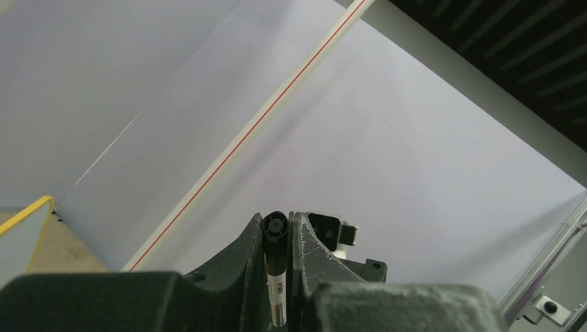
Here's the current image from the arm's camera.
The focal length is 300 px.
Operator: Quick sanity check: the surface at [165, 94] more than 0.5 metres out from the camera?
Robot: Yes
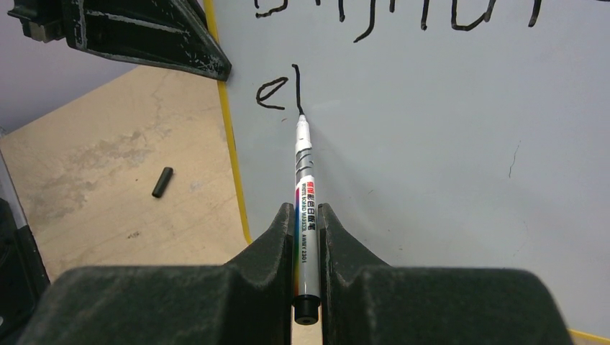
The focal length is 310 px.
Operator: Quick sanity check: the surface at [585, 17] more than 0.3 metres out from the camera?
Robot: No
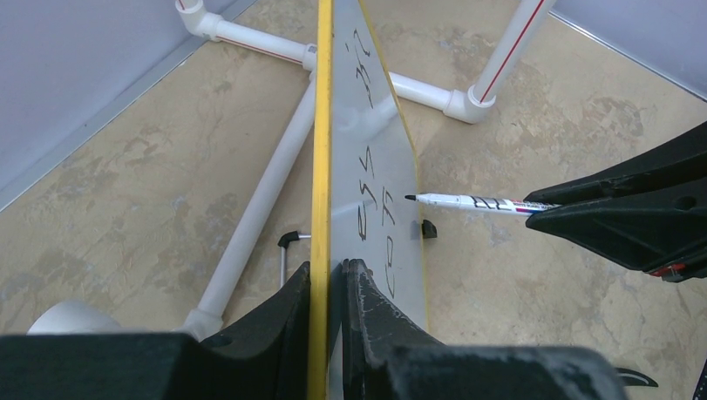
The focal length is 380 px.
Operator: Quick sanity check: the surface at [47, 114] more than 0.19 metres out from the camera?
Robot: Yes
